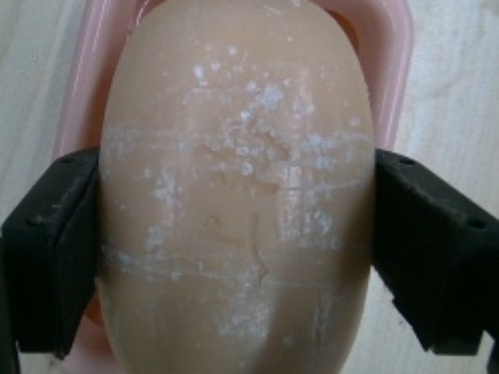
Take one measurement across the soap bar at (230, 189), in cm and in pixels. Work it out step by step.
True size ≈ 5.1 cm
Edge pixels: (101, 187), (372, 192)
Size in pixels = √((372 − 101)² + (192 − 187)²) = 271 px
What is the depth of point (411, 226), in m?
0.077
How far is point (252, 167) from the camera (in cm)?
7.4
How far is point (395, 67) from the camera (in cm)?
10.9
